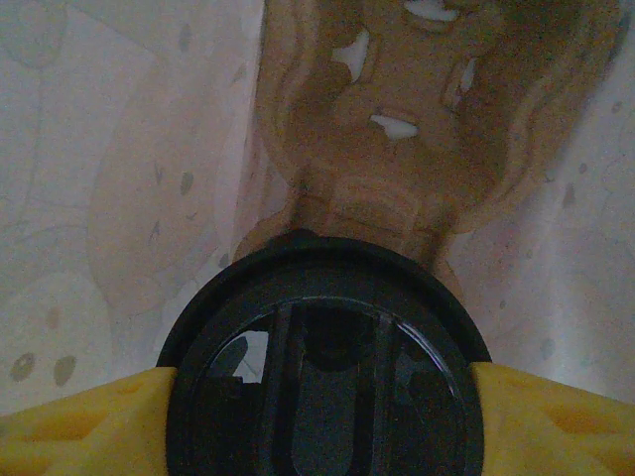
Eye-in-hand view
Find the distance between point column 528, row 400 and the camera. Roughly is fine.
Approx. 7 cm
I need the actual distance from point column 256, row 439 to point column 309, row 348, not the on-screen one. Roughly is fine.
Approx. 2 cm
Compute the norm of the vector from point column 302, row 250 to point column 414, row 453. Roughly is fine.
Approx. 5 cm
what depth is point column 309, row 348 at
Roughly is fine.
Approx. 8 cm
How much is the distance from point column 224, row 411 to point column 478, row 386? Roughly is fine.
Approx. 5 cm
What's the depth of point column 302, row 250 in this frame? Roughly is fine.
Approx. 9 cm
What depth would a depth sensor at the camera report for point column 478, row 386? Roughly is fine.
Approx. 8 cm
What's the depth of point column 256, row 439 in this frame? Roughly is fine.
Approx. 8 cm
